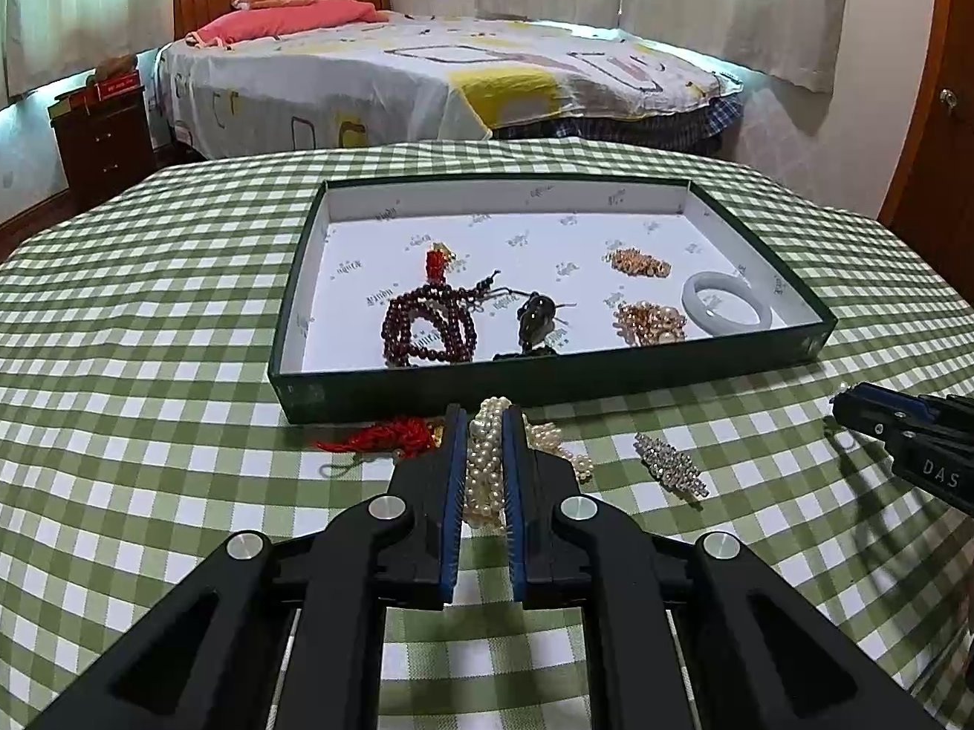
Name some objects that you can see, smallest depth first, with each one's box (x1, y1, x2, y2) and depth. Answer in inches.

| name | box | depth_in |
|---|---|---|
| silver brooch | [634, 432, 709, 498] | 7.4 |
| red tassel | [316, 417, 435, 458] | 7.5 |
| dark red bead bracelet | [381, 273, 497, 367] | 10.1 |
| black pendant | [517, 293, 556, 354] | 10.2 |
| white jade bangle | [682, 272, 773, 336] | 10.6 |
| shallow rectangular box | [269, 175, 836, 424] | 13.8 |

